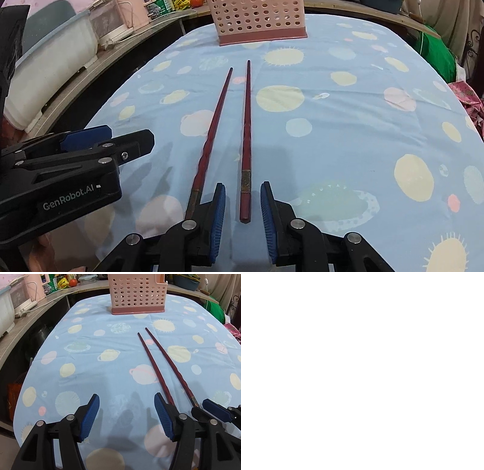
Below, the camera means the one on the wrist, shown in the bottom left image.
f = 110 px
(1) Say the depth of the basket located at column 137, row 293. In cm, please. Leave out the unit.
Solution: 26.9
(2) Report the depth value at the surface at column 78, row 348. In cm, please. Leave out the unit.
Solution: 24.2
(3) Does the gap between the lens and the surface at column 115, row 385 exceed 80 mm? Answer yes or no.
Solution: Yes
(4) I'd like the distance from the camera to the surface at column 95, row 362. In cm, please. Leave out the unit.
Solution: 21.3
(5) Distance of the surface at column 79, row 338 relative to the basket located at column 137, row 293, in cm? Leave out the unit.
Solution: 21.2
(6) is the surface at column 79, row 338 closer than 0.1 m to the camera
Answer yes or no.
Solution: No
